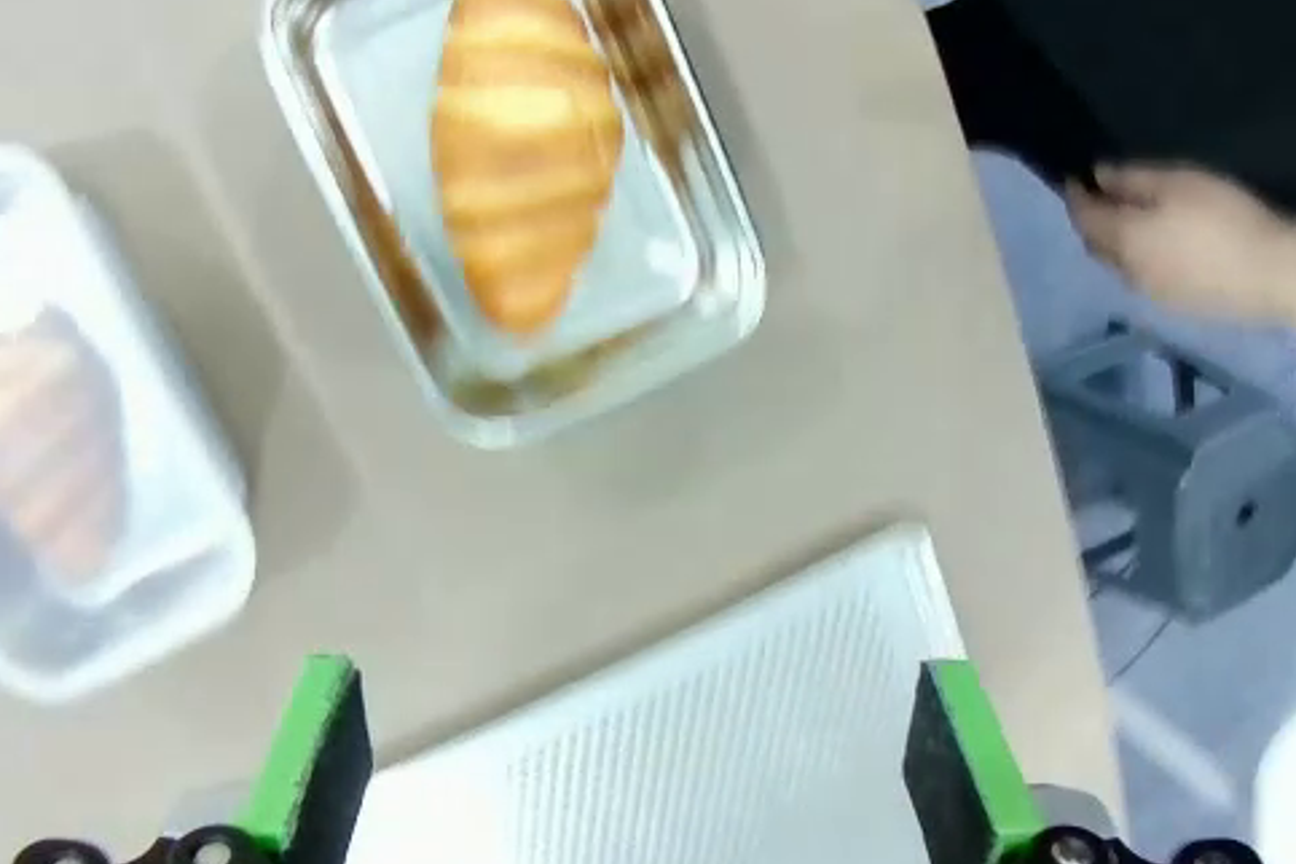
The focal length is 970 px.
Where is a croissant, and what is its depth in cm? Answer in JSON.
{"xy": [521, 132], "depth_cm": 31.3}
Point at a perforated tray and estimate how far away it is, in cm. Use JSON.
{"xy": [664, 819], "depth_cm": 45.3}
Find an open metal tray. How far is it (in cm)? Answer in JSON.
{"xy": [690, 280], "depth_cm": 38.5}
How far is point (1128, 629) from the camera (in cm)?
162.6
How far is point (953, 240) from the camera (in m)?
0.41
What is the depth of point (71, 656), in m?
0.33
